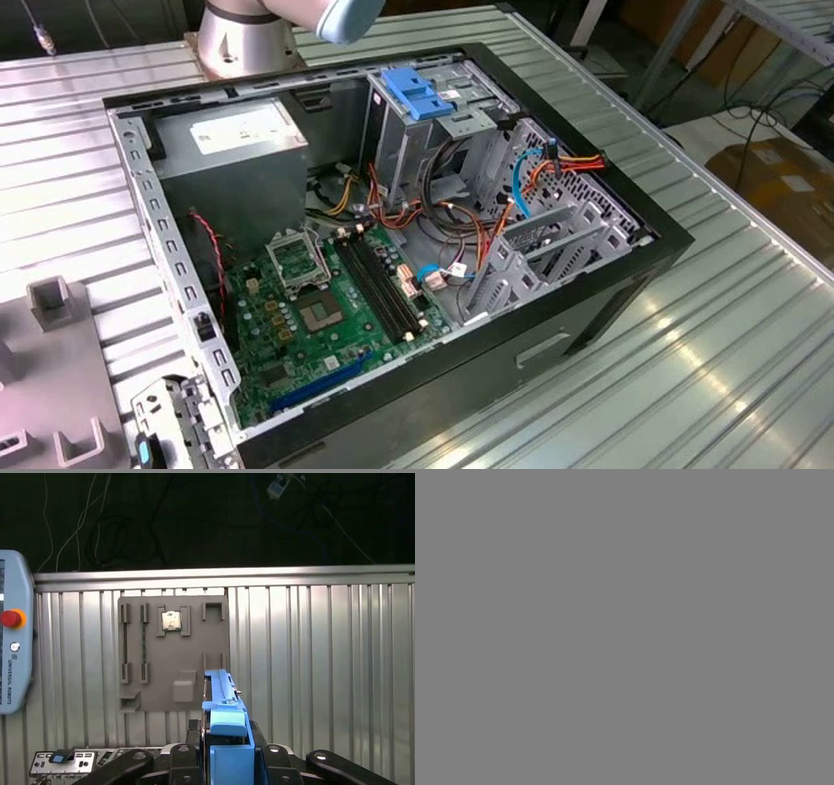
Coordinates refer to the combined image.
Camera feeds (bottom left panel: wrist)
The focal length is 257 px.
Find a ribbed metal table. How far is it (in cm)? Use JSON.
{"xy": [311, 668], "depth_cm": 49.8}
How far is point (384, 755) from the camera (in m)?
0.50
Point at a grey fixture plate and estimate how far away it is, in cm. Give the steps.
Position in the image: (172, 655)
Opposite edges: (171, 596), (175, 711)
Apparent size = sqrt((175 - 171)^2 + (711 - 596)^2) = 115 px
True size: about 21.8 cm
Distance = focal length * true size / apparent size = 257 * 21.8 / 115 = 48.7 cm
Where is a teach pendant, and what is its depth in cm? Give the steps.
Position in the image: (13, 636)
Opposite edges: (17, 552), (17, 710)
Apparent size = 710 - 552 = 158 px
True size: about 28.5 cm
Distance = focal length * true size / apparent size = 257 * 28.5 / 158 = 46.4 cm
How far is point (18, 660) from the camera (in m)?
0.46
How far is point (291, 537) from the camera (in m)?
1.33
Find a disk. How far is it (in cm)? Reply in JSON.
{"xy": [225, 715], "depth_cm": 12.9}
